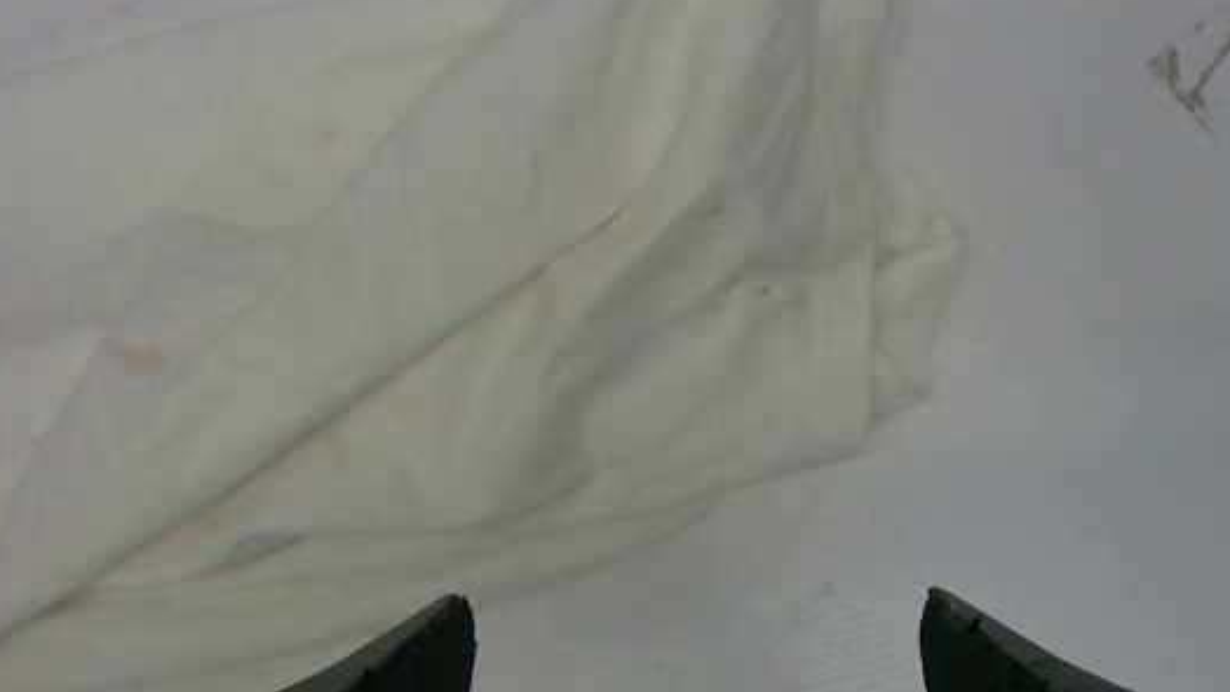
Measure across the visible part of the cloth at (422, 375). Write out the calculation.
Physical size ≈ 19.9 cm
Endpoints: (324, 0), (481, 599)
Size in the image = sqrt((481 - 324)^2 + (599 - 0)^2) = 619 px
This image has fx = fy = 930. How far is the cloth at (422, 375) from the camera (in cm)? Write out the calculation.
Depth = focal length * physical size / size in the image = 930 * 19.9 / 619 = 29.9 cm
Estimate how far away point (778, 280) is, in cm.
30.3
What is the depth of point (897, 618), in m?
0.32
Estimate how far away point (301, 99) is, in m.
0.29
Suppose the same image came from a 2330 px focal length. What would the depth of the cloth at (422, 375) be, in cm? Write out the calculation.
Depth = focal length * physical size / size in the image = 2330 * 19.9 / 619 = 74.9 cm
